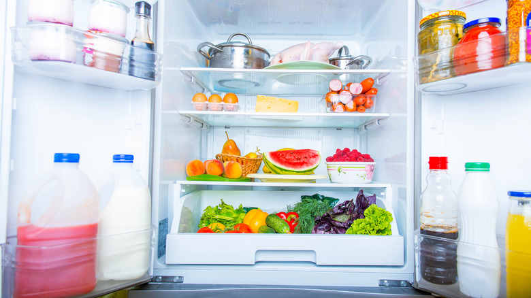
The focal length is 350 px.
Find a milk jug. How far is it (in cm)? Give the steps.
Location: (124, 224)
Endpoints: (122, 279), (126, 156)
Apparent size = √((126 − 122)² + (279 − 156)²) = 123 px
Actual size ≈ 26.8 cm
Depth = focal length × actual size / apparent size = 350 × 26.8 / 123 = 76.3 cm
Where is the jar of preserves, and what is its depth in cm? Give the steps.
Location: (440, 42)
Endpoints: (428, 81), (448, 10)
Apparent size = √((448 − 428)² + (81 − 10)²) = 74 px
Actual size ≈ 16.6 cm
Depth = focal length × actual size / apparent size = 350 × 16.6 / 74 = 78.5 cm
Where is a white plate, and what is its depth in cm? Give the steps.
Location: (286, 177)
Endpoints: (246, 176), (327, 177)
Apparent size = √((327 − 246)² + (177 − 176)²) = 81 px
Actual size ≈ 23.8 cm
Depth = focal length × actual size / apparent size = 350 × 23.8 / 81 = 102.8 cm
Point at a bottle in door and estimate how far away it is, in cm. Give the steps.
Location: (439, 226)
Endpoints: (438, 156), (439, 283)
Apparent size = √((439 − 438)² + (283 − 156)²) = 127 px
Actual size ≈ 28.2 cm
Depth = focal length × actual size / apparent size = 350 × 28.2 / 127 = 77.7 cm
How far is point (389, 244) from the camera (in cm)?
87.5
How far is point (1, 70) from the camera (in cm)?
63.7
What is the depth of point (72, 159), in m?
0.669
